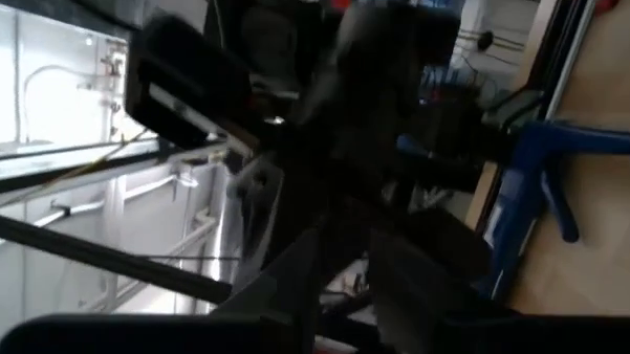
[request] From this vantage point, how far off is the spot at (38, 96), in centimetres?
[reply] 204.6 centimetres or so.
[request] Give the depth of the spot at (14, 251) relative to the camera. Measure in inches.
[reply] It's roughly 76.7 inches from the lens.
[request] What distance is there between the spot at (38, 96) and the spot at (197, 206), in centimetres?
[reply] The distance is about 214.4 centimetres.
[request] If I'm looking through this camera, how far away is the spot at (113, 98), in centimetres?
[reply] Roughly 257.8 centimetres from the viewpoint.
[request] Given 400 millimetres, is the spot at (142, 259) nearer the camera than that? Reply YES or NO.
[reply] NO.
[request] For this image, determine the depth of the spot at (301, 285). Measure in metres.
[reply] Close to 0.068 metres.
